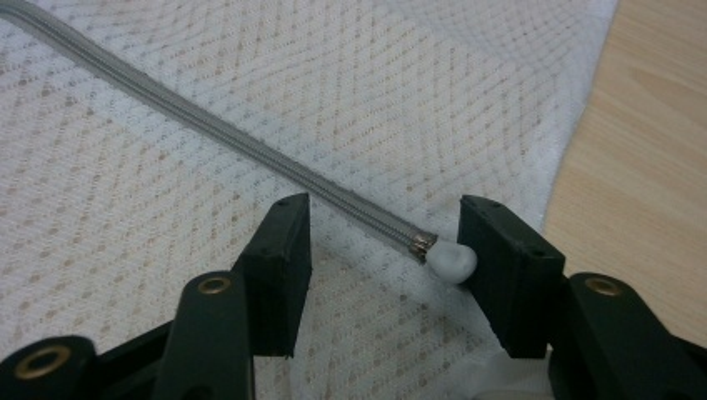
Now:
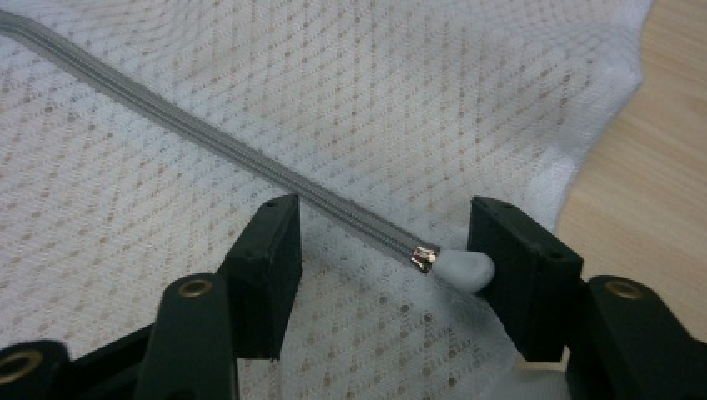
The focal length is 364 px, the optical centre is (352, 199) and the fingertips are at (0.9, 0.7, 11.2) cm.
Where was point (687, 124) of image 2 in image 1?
[637, 93]
